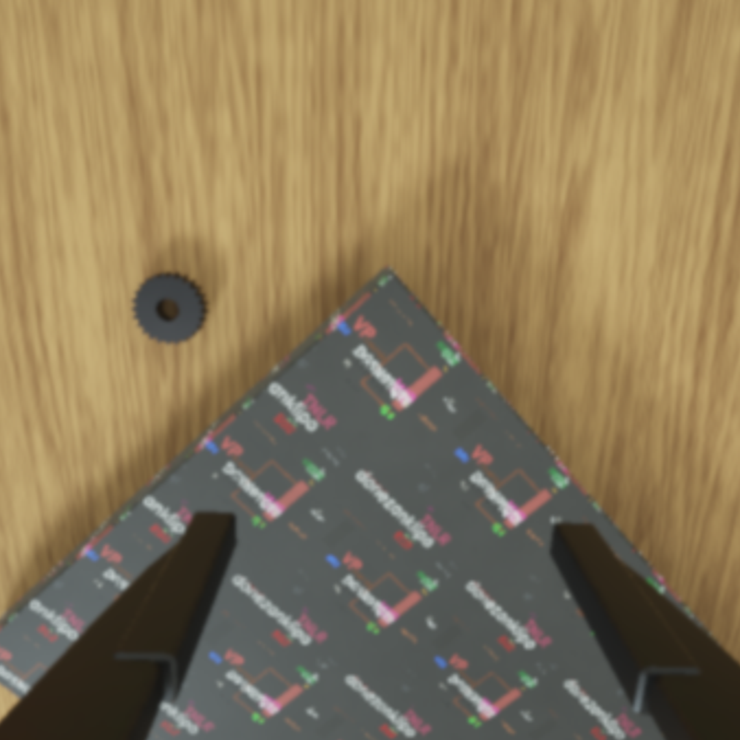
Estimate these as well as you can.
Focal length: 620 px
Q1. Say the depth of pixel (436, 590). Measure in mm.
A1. 193

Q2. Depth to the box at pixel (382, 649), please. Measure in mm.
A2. 198

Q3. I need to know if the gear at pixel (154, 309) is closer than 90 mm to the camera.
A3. no

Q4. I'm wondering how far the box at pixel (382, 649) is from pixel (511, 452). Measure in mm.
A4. 78

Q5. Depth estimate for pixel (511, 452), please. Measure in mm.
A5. 182

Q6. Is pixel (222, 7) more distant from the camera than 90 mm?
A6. yes

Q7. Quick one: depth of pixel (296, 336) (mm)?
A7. 193

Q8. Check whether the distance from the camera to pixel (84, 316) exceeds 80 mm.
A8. yes

